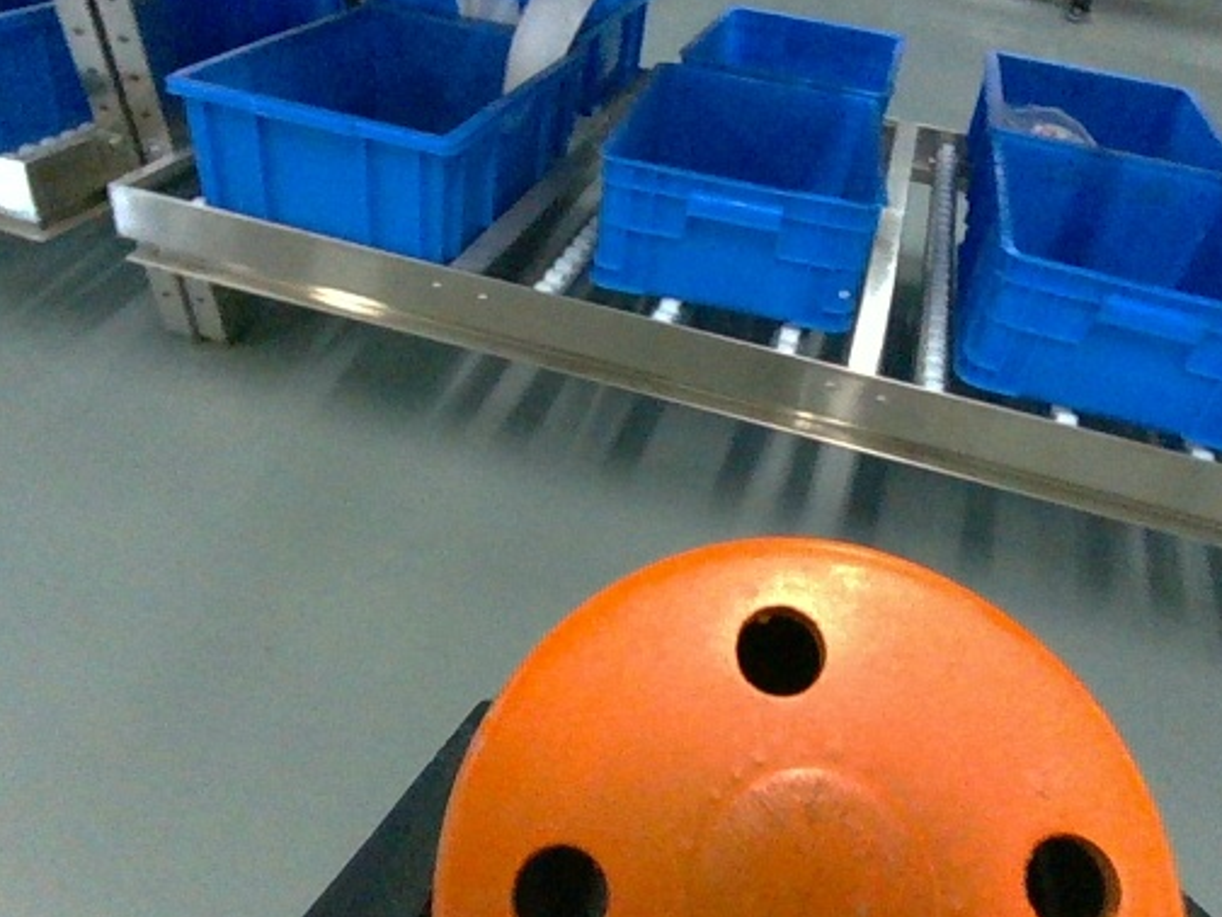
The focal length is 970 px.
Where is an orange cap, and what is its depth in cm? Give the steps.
Position in the image: (813, 806)
Endpoints: (454, 786), (1145, 786)
Size in pixels = 1145 - 454 = 691 px
True size ≈ 5.1 cm
Distance from the camera = focal length × true size / size in pixels = 970 × 5.1 / 691 = 7.2 cm
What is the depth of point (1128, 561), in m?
1.404
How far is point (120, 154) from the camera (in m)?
1.330
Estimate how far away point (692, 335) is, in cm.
108.0
